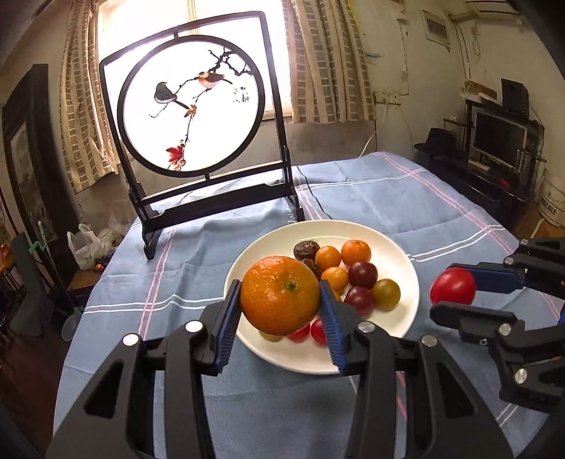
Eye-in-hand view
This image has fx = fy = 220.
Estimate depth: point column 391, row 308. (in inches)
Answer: about 8.8 in
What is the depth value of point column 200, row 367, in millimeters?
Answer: about 63 mm
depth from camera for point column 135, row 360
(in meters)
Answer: about 0.052 m
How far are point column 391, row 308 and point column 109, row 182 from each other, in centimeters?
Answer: about 139.9 cm
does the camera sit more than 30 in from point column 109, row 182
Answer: yes
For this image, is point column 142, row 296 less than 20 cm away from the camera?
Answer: no
